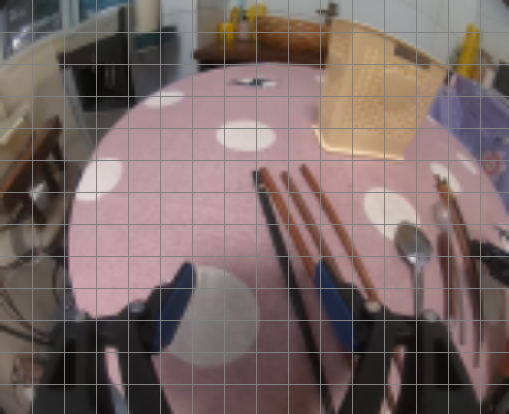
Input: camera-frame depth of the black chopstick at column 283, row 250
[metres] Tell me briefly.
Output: Roughly 0.153 m.
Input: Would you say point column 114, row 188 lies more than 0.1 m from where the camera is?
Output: Yes.
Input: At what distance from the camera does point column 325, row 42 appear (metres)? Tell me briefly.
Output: Looks like 0.609 m.
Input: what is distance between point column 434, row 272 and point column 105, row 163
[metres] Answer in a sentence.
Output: My estimate is 0.380 m.
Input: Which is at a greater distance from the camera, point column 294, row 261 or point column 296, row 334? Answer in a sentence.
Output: I'd go with point column 294, row 261.
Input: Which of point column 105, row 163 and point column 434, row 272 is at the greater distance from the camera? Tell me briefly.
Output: point column 105, row 163
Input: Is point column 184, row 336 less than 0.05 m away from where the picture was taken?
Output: No.
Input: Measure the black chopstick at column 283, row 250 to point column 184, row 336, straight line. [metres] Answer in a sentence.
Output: It's about 0.092 m.
